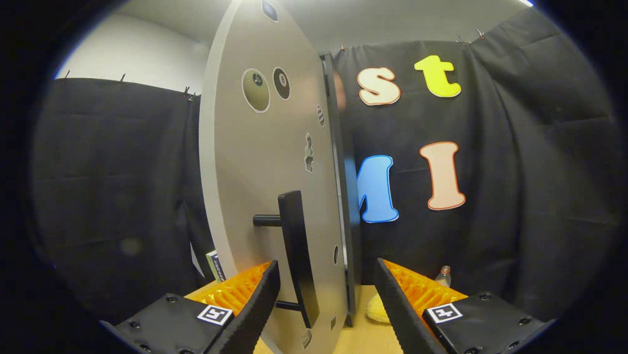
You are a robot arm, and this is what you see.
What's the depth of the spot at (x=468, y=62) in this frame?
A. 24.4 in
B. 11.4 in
A
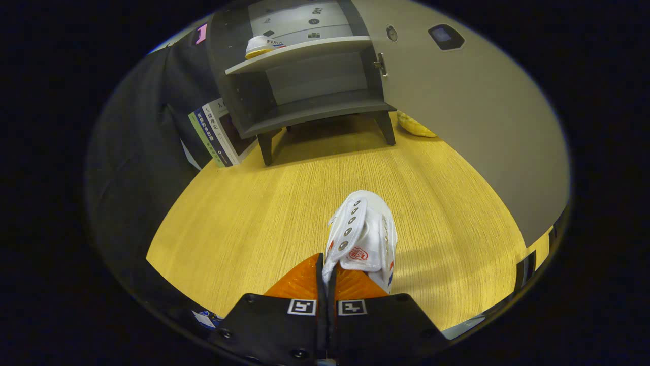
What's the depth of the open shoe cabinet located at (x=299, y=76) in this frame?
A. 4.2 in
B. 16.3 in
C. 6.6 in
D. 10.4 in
B
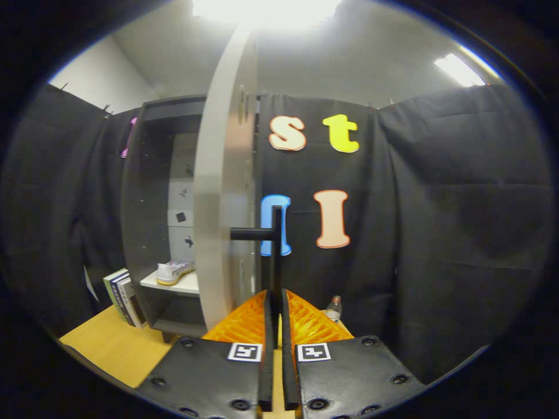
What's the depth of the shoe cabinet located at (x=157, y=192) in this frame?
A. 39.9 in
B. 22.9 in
B
